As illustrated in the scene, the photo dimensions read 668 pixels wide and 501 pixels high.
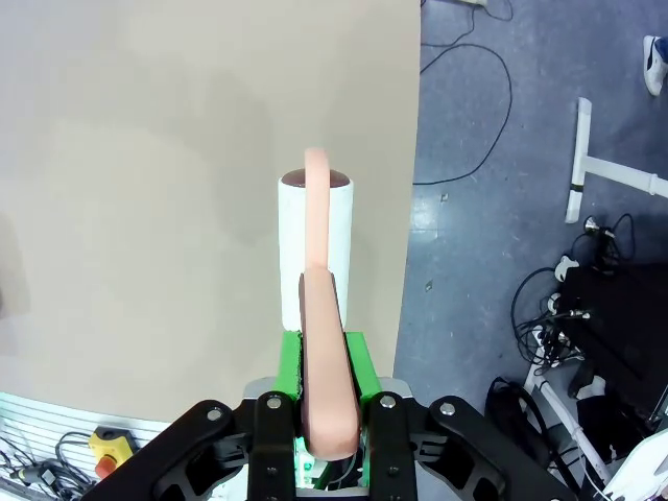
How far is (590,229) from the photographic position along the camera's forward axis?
52.75 inches

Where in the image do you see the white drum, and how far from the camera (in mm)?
(292, 246), 219 mm

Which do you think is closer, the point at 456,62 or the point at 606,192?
the point at 456,62

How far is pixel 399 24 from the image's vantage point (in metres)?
0.28

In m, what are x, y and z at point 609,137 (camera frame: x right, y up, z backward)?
(1.143, 0.500, -1.231)

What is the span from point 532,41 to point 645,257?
119.8cm

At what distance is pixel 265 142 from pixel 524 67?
1.25 metres

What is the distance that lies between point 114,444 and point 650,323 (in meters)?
1.44

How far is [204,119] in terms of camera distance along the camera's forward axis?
11.81 inches

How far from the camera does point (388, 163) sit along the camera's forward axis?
325mm

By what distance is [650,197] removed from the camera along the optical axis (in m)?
1.33

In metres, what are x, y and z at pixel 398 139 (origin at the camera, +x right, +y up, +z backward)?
(0.055, 0.103, -0.317)

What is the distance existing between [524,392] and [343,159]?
169.8 cm

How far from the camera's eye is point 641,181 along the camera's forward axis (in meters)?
0.92

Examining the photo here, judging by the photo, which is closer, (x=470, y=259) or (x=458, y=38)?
(x=458, y=38)

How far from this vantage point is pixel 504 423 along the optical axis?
145.4cm

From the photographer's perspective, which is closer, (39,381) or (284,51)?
(284,51)

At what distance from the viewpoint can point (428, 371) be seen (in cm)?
153.2
